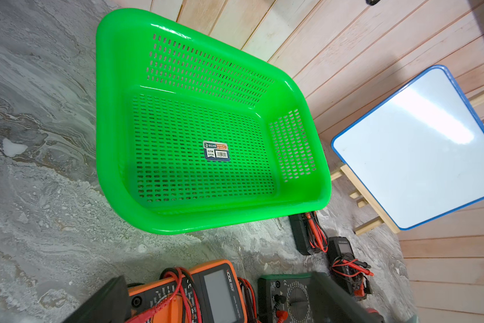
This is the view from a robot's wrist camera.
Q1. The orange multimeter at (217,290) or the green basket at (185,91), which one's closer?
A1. orange multimeter

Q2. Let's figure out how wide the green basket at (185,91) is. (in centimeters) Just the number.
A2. 26.2

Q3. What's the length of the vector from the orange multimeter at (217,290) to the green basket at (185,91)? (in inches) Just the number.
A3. 11.9

